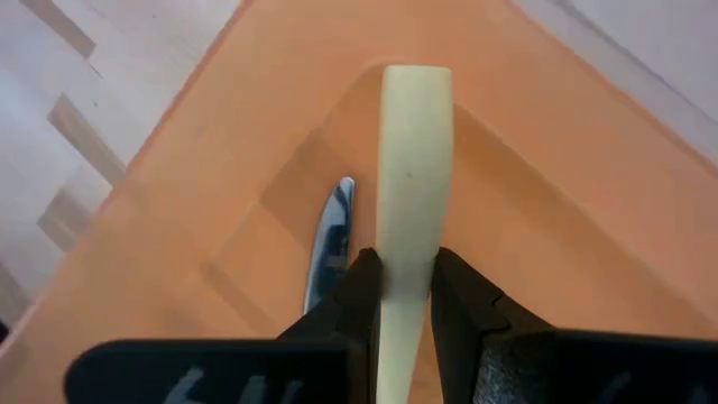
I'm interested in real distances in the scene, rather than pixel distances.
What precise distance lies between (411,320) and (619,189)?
0.087 meters

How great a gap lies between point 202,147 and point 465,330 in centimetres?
13.3

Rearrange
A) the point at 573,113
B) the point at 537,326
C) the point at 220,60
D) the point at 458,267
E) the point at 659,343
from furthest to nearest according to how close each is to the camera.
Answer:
1. the point at 220,60
2. the point at 573,113
3. the point at 458,267
4. the point at 537,326
5. the point at 659,343

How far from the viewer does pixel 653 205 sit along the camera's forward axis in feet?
0.406

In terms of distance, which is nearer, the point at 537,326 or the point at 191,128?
the point at 537,326

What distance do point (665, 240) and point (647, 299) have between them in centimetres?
2.1

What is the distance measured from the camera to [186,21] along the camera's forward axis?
152 mm

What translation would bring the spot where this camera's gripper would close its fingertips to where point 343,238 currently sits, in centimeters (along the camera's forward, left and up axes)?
(3.5, 1.9, 0.5)

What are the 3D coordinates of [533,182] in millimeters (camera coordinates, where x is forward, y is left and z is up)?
(131, -61, 8)

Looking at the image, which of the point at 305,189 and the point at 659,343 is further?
the point at 305,189

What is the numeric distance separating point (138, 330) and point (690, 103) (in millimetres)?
238

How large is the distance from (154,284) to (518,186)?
0.529 feet

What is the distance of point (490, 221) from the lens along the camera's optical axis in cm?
13.4

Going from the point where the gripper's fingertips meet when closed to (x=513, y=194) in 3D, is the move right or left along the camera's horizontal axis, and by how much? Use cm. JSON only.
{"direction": "right", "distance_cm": 4.4}

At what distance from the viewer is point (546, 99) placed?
0.128 m

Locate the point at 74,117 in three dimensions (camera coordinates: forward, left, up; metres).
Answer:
(0.166, 0.134, 0.040)

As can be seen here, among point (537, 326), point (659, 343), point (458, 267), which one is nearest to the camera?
point (659, 343)

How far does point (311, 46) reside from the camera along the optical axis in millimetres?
142

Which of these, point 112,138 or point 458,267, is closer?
point 458,267

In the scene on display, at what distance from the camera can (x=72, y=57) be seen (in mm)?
164

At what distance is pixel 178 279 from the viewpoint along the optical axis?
0.531 feet

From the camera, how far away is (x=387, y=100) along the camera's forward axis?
0.084 m

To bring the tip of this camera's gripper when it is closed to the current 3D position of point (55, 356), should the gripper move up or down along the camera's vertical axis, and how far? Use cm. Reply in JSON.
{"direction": "down", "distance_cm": 5.7}

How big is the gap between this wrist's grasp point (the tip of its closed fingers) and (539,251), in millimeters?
58

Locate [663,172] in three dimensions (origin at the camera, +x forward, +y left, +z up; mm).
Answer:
(122, -102, 11)

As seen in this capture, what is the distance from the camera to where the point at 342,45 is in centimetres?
14.0

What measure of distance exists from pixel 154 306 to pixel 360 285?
0.132m
